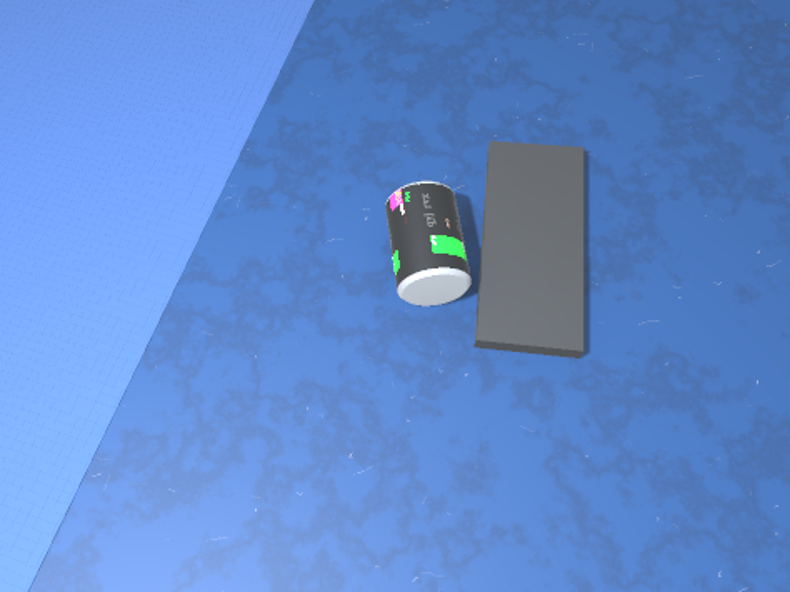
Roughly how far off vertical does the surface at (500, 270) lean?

About 90 degrees.

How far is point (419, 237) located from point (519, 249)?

About 0.119 meters.

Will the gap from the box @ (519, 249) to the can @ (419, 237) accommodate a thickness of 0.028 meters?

No.

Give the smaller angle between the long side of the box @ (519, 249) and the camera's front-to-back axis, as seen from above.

About 6 degrees.

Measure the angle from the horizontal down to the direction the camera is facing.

About 63 degrees.

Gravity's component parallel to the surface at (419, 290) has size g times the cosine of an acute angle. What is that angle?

About 0 degrees.

